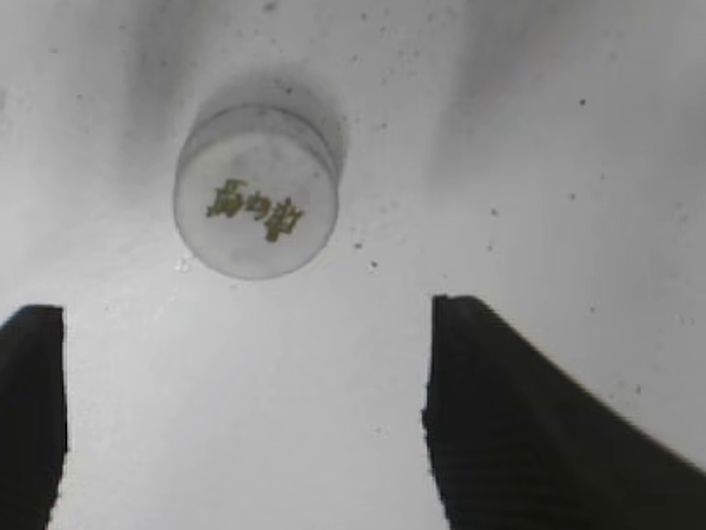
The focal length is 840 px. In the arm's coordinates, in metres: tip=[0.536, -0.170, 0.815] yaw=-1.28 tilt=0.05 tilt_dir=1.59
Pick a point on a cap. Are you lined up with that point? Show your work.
Cap: pixel (257, 202)
Where the gripper would land: (256, 249)
Gap right in the image ≈ 0.000 m
Gap up in the image ≈ 0.009 m
Image right, in the arm's axes = (cos(yaw), sin(yaw)) = (cos(-1.28), sin(-1.28)) = (0.287, -0.958)
Image up, in the arm's axes = (-sin(yaw), cos(yaw)) = (0.958, 0.287)
Move = gap right × image right + gap up × image up = 0.000 × (0.287, -0.958) + 0.009 × (0.958, 0.287) = (0.009, 0.003) m
Goal = tip + move = (0.536, -0.170) + (0.009, 0.003) = (0.545, -0.167) m
Length of the move = √(0.009² + 0.003²) = 0.009 m
Lined up (within 0.02 m)? 0.009 < 0.02, so yes
